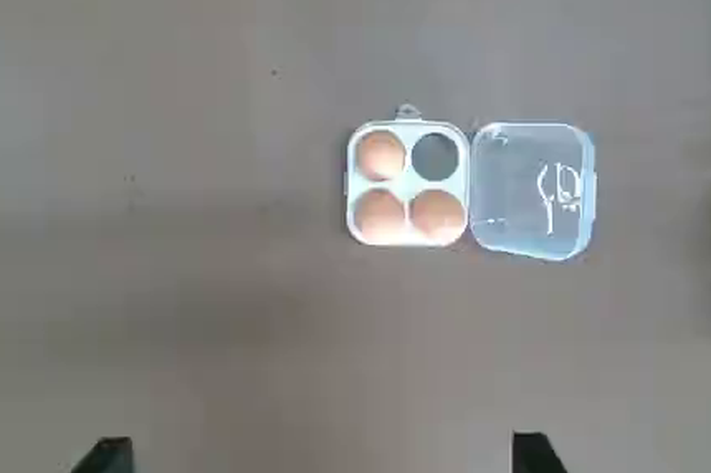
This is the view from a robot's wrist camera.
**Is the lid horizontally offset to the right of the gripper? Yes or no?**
yes

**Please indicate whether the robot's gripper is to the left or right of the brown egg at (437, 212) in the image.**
left

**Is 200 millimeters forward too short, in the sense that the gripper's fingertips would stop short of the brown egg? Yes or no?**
yes

